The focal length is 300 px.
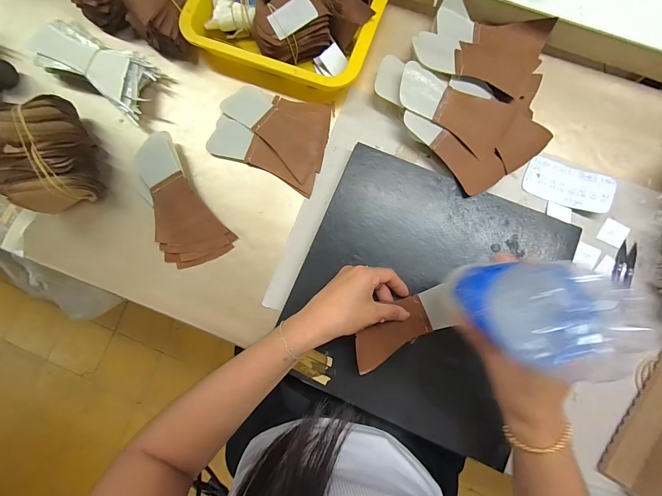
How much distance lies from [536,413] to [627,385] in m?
0.236

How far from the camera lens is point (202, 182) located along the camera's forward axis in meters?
0.430

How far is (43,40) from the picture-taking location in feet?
1.371

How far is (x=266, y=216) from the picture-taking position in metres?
0.422

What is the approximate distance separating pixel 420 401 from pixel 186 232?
0.366 metres

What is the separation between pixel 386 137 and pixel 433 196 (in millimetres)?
108

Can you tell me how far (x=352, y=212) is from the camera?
1.284 feet

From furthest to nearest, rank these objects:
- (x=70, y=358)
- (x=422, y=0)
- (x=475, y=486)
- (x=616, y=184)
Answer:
(x=70, y=358) > (x=475, y=486) > (x=422, y=0) > (x=616, y=184)

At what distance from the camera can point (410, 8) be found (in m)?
0.426

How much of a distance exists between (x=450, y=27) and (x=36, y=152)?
0.562 metres

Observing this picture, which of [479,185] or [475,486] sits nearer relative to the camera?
[479,185]

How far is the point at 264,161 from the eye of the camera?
420mm

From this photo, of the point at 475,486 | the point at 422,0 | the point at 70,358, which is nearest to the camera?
the point at 422,0

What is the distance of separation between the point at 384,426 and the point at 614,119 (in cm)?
50.8

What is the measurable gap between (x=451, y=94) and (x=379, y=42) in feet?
0.471

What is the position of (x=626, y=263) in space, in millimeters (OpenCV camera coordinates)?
(372, 20, 382)

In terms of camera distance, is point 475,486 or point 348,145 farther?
point 475,486

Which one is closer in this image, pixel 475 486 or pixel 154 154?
pixel 154 154

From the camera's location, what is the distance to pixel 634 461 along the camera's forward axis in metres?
0.349

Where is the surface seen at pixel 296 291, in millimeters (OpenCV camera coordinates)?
(-44, 55, 386)

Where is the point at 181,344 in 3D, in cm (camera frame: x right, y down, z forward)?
(-56.8, 36.7, 115.3)

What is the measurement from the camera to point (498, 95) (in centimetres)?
38.6

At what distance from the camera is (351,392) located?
1.210ft
